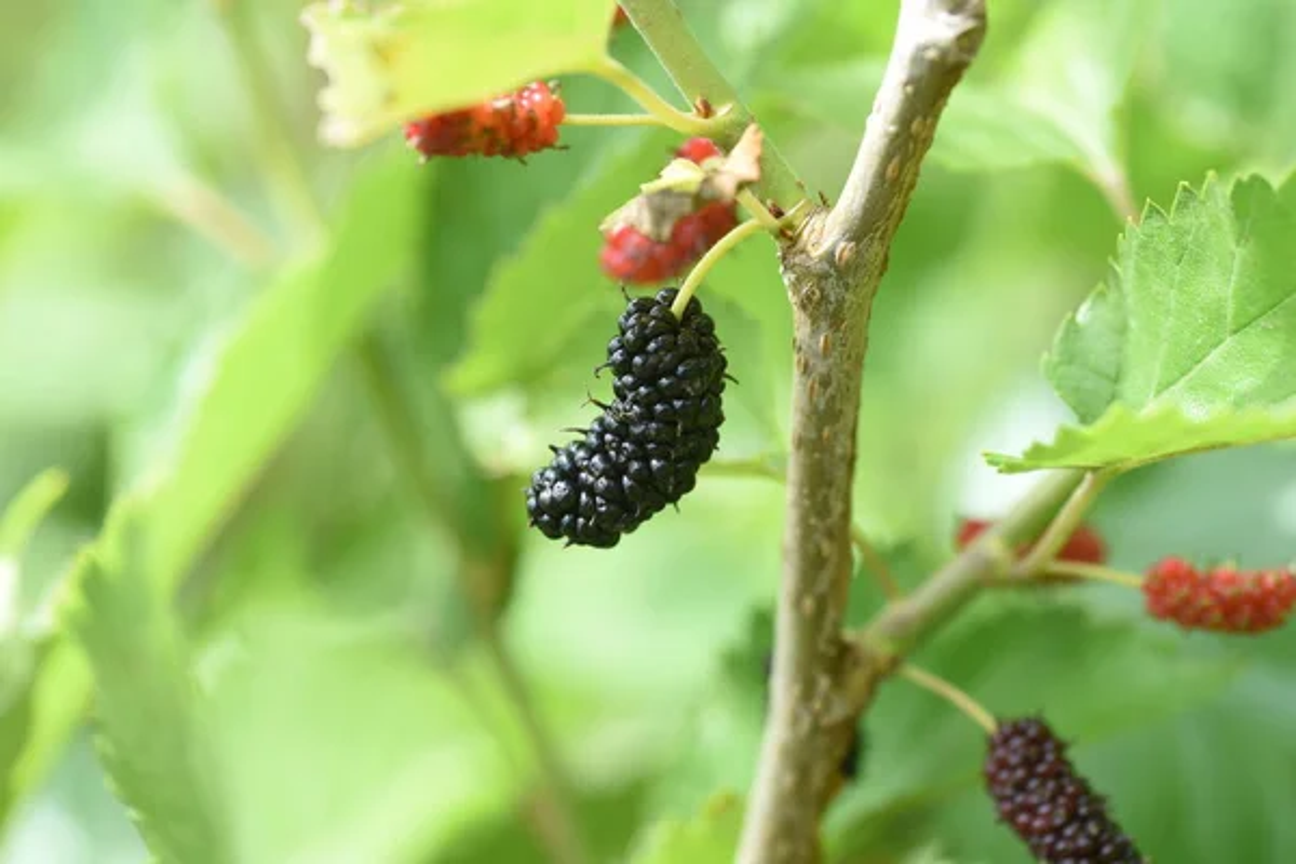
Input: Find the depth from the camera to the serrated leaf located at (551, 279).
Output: Approx. 27.7 cm.
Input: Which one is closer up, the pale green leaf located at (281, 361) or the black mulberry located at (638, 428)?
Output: The black mulberry.
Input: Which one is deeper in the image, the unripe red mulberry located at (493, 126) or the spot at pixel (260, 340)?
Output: The spot at pixel (260, 340).
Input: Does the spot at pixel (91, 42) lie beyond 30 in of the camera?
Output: No.
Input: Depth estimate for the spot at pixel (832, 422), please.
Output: Approx. 20.4 cm.
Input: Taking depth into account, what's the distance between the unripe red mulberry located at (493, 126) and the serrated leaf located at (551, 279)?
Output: Approx. 7.0 cm.
